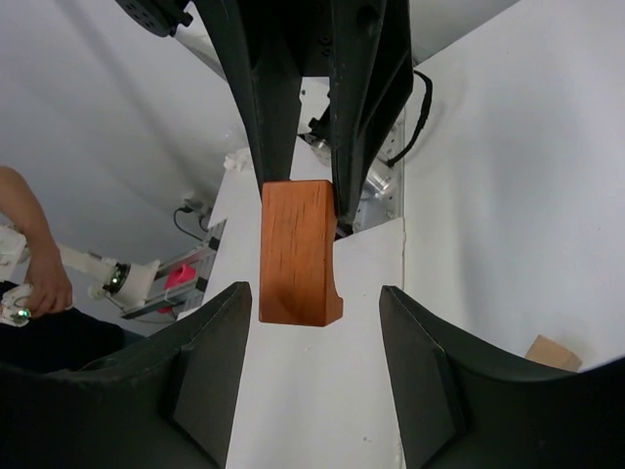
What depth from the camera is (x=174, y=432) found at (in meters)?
0.07

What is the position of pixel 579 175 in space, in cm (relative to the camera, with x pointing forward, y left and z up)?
(40.1, -27.4, 6.7)

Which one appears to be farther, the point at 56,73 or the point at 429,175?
the point at 56,73

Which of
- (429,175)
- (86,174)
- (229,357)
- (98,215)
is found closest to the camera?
(229,357)

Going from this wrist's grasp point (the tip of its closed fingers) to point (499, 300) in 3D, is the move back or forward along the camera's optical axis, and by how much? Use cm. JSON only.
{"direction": "forward", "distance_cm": 24.9}

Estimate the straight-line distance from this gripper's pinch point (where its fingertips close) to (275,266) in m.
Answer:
0.02

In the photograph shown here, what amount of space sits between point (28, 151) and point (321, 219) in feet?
4.86

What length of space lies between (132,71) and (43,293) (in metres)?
0.58

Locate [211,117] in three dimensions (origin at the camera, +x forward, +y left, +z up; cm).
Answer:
(107.5, 30.4, 34.0)

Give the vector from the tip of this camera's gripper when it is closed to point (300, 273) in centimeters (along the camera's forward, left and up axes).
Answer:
(0.9, 0.5, 0.8)

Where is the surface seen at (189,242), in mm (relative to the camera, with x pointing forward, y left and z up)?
(1633, 552, -16)

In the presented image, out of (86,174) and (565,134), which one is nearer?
(565,134)

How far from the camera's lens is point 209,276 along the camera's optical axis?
2.931 ft

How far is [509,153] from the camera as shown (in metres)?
0.48

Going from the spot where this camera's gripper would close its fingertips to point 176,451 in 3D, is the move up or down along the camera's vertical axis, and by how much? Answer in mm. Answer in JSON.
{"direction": "down", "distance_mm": 20}

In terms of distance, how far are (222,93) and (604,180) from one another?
0.88 meters

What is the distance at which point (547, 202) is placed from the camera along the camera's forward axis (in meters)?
0.41

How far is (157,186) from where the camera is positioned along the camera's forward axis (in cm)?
136.4

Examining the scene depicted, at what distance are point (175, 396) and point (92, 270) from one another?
113.1 cm

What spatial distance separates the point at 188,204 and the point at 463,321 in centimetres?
122.0

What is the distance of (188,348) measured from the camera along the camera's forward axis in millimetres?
84

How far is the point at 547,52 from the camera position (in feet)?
1.68

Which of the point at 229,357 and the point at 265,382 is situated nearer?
the point at 229,357

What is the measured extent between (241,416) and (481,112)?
1.872 feet

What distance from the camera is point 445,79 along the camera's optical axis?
633mm

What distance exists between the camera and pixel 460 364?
0.241ft

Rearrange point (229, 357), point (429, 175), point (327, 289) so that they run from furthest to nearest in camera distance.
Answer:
point (429, 175) → point (327, 289) → point (229, 357)
